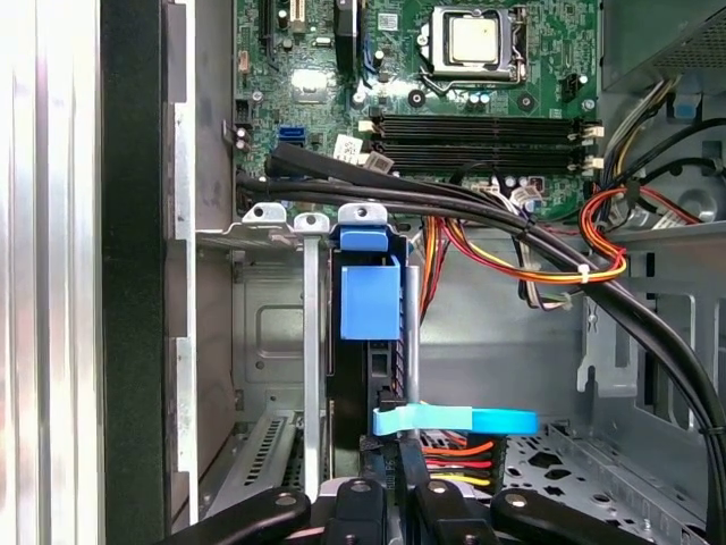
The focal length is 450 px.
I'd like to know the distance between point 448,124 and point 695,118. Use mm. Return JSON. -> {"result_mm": 184}
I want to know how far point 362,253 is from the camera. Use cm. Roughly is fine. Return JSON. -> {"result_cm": 16}
